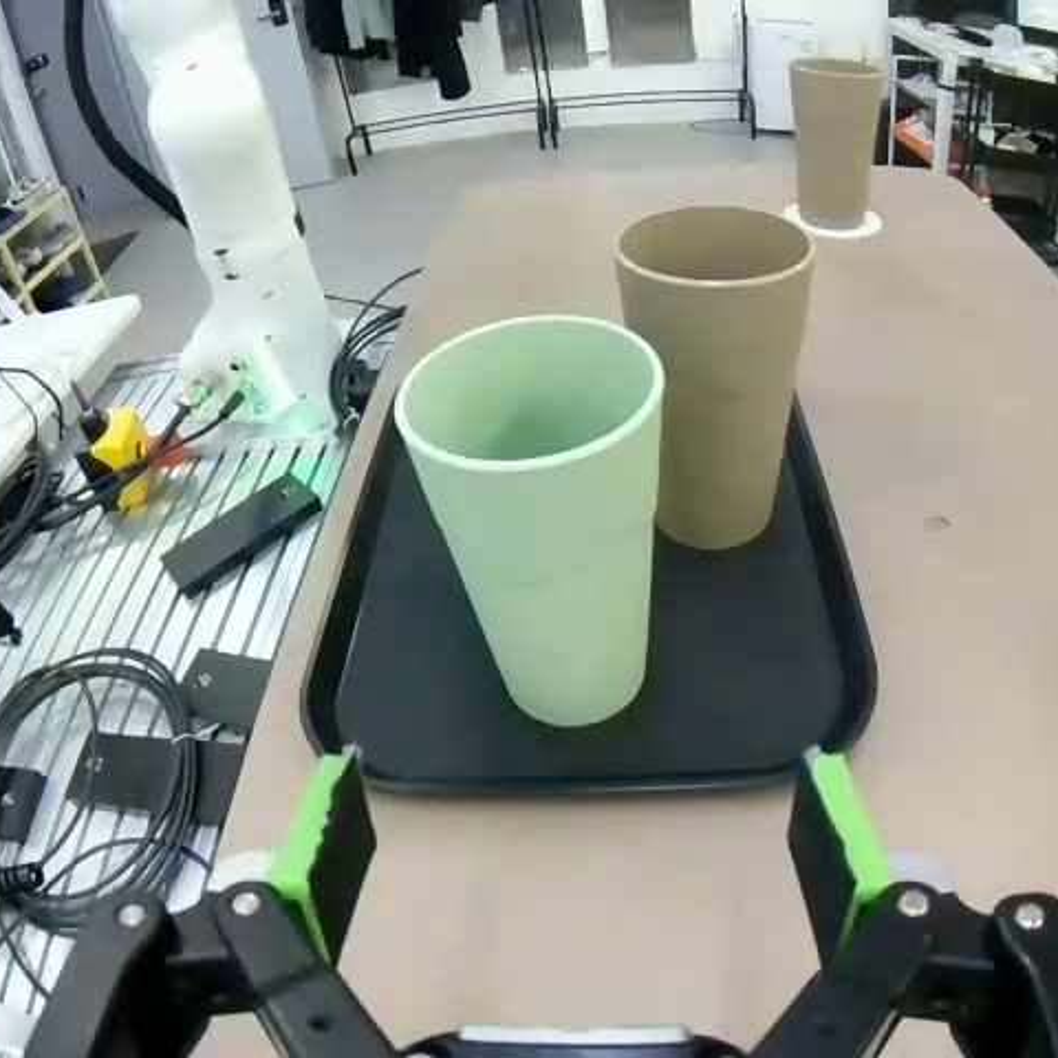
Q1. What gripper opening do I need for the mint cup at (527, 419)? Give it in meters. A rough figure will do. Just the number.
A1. 0.07

